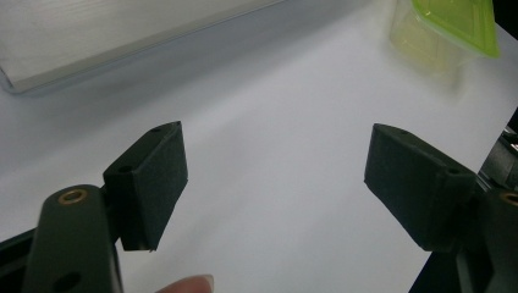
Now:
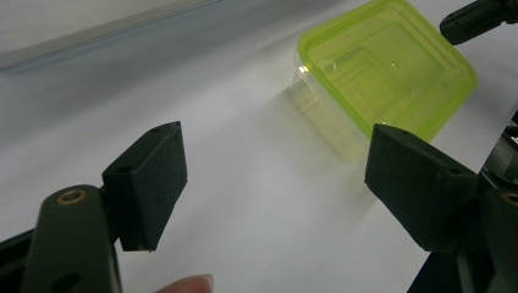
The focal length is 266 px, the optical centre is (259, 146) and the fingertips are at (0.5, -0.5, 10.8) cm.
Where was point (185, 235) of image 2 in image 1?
[189, 237]
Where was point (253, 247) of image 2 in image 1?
[254, 250]
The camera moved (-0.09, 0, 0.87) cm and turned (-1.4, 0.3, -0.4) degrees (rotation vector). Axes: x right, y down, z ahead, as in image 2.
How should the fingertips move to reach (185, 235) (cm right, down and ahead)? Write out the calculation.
Same point in image 1: (189, 237)
Lens distortion: small
With the camera's turn undone = (189, 237) rotated by (1.4, -0.3, 0.4) degrees = (187, 229)
Parallax in y = 229 - 235 = -6 px, too small to triangulate
Depth ~ 15.6 cm
Right of the camera = (x - centre x) * depth / focal length = (185 - 259) * 15.6 / 266 = -4.3 cm
Down from the camera = (y - centre y) * depth / focal length = (235 - 146) * 15.6 / 266 = 5.2 cm
Offset = (right, down, depth) - fingertips = (-4.3, 5.2, 15.6) - (0.5, -0.5, 10.8) = (-4.8, 5.7, 4.8) cm
Between the fingers? no
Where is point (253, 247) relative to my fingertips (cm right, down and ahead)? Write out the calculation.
Same point in image 1: (254, 250)
Lens distortion: small
With the camera's turn undone = (254, 250) rotated by (1.4, -0.3, 0.4) degrees = (252, 243)
Parallax in y = 243 - 247 = -4 px, too small to triangulate
Depth ~ 16.4 cm
Right of the camera = (x - centre x) * depth / focal length = (253 - 259) * 16.4 / 266 = -0.4 cm
Down from the camera = (y - centre y) * depth / focal length = (247 - 146) * 16.4 / 266 = 6.2 cm
Offset = (right, down, depth) - fingertips = (-0.4, 6.2, 16.4) - (0.5, -0.5, 10.8) = (-0.9, 6.7, 5.6) cm
Between the fingers? no
